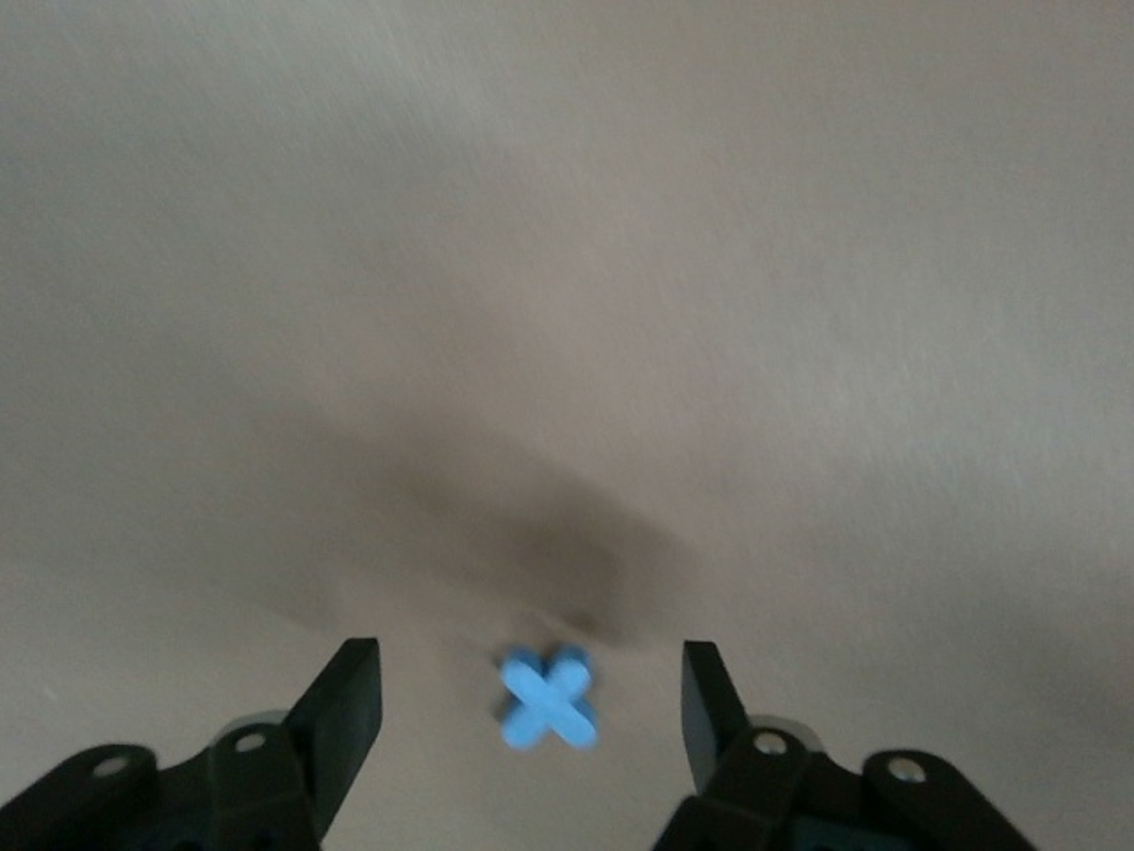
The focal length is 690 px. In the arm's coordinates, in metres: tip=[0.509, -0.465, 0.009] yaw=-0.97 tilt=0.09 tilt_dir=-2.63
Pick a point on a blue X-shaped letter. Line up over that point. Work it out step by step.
Blue X-shaped letter: pixel (548, 701)
Spot straight below the gripper: (532, 669)
Offset right in the picture ≈ 0.004 m
Offset up in the picture ≈ -0.009 m
Picture right, in the arm's axes = (cos(yaw), sin(yaw)) = (cos(-0.97), sin(-0.97)) = (0.565, -0.825)
Picture up, in the arm's axes = (-sin(yaw), cos(yaw)) = (0.825, 0.565)
Move = offset right × picture right + offset up × picture up = 0.004 × (0.565, -0.825) + (-0.009) × (0.825, 0.565) = (-0.005, -0.008) m
Target = tip + move = (0.509, -0.465) + (-0.005, -0.008) = (0.504, -0.473) m
Distance to move = √((-0.005)² + (-0.008)²) = 0.009 m
Lined up to begin with (within 0.02 m)? 0.009 < 0.02, so yes
